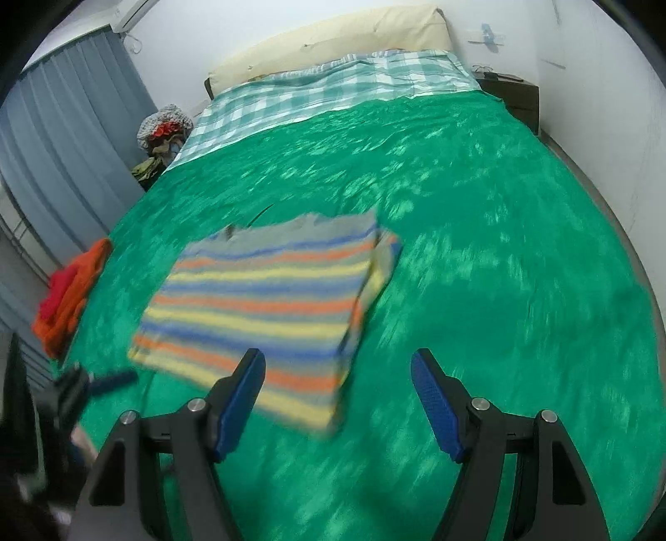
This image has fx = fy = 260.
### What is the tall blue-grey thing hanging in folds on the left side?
A curtain

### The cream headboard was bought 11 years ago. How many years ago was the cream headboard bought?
The cream headboard was bought 11 years ago.

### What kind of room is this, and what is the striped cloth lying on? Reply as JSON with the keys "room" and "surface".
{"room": "bedroom", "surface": "bed with a green cover"}

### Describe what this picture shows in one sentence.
A gripper with two dark fingers and blue pads is held over a bed with a green cover, on which a striped piece of fabric is laid out, with curtains and white walls around the room.

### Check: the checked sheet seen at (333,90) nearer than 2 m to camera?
yes

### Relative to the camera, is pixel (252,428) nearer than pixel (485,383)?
no

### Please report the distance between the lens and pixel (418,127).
0.495 m

